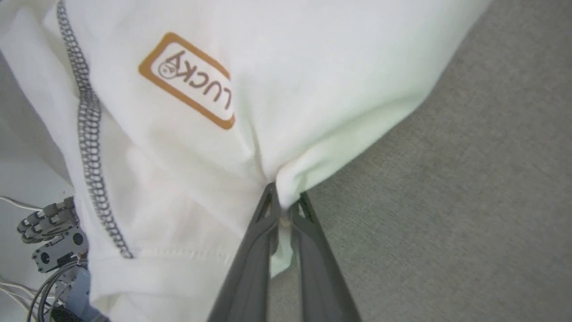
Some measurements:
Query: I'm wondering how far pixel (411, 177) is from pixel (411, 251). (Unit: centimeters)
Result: 4.9
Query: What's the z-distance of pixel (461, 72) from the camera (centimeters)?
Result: 12.4
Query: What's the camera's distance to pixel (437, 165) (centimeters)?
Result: 13.3
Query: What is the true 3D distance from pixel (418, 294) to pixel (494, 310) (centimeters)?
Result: 4.9
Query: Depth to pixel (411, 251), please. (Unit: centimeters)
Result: 14.4
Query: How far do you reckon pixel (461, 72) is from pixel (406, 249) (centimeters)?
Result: 11.3
